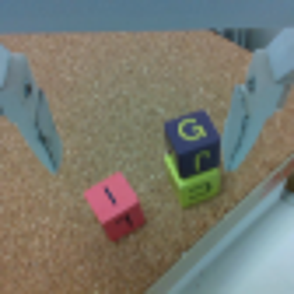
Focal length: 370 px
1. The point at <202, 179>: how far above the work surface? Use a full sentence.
Measured up from the work surface, the point at <202, 179> is at 3.2 centimetres.
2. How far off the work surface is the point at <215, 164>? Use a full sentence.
Relative to the work surface, the height of the point at <215, 164> is 4.1 centimetres.
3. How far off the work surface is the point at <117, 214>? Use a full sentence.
Relative to the work surface, the height of the point at <117, 214> is 3.7 centimetres.
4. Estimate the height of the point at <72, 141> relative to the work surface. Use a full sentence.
The point at <72, 141> is 0.0 centimetres above the work surface.
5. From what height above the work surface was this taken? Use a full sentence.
The camera is 28.8 centimetres above the work surface.
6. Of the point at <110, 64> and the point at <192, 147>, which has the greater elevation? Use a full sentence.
The one that's higher is the point at <192, 147>.
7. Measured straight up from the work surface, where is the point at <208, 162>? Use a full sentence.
The point at <208, 162> is 4.7 centimetres above the work surface.
